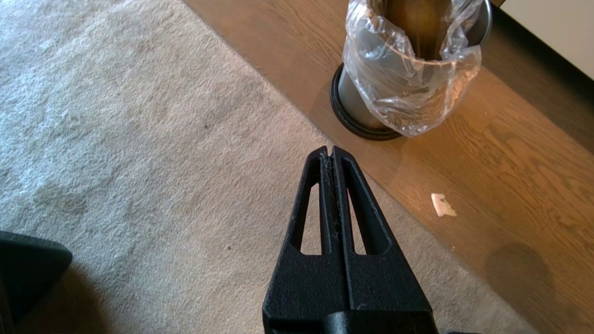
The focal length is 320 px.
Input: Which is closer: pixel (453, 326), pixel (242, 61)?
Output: pixel (453, 326)
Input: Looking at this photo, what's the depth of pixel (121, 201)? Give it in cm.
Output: 70.9 centimeters
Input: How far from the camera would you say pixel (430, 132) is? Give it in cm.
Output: 76.5 centimeters
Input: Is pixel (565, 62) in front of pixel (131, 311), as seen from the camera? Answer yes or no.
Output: no
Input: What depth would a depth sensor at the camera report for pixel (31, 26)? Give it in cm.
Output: 81.8 centimeters
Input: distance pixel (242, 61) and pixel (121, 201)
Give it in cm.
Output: 43.3 centimeters
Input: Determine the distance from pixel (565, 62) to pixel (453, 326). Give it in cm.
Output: 72.3 centimeters
